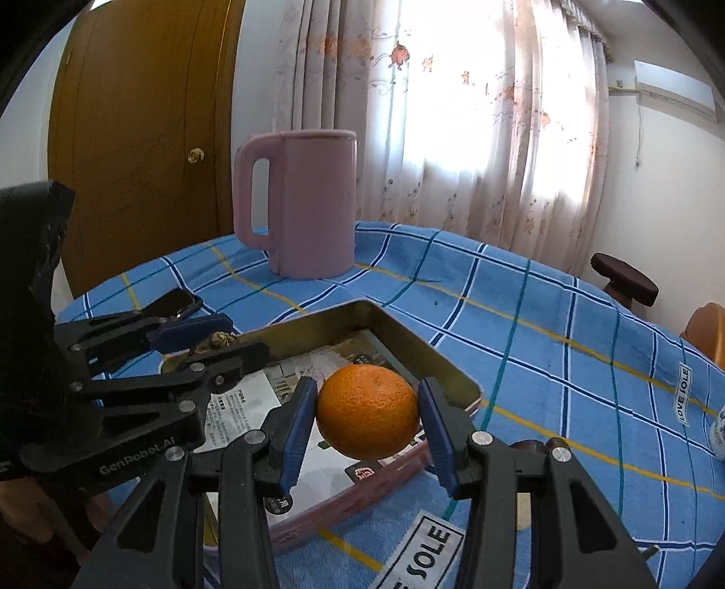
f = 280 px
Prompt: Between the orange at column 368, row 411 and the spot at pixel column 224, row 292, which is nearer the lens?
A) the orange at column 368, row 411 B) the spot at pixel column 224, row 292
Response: A

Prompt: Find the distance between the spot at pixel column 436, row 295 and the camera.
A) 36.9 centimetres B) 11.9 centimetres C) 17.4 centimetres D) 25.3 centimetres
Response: A

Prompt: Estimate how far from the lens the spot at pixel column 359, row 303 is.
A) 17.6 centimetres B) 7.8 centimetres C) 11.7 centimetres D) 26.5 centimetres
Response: D

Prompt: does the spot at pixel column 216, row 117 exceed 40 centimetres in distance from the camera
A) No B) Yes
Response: B

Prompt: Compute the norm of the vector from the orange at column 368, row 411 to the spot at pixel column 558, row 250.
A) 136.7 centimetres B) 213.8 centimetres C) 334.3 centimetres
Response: B

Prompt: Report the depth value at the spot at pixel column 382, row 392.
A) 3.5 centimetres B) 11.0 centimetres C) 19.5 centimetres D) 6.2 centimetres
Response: B

